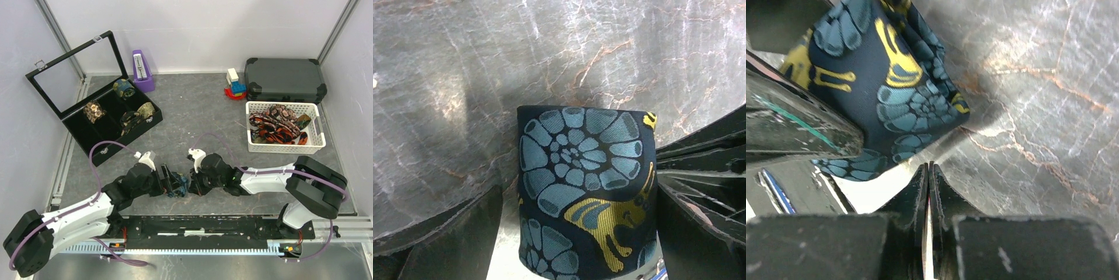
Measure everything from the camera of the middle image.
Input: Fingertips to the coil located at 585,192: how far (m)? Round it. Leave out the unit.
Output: 0.04
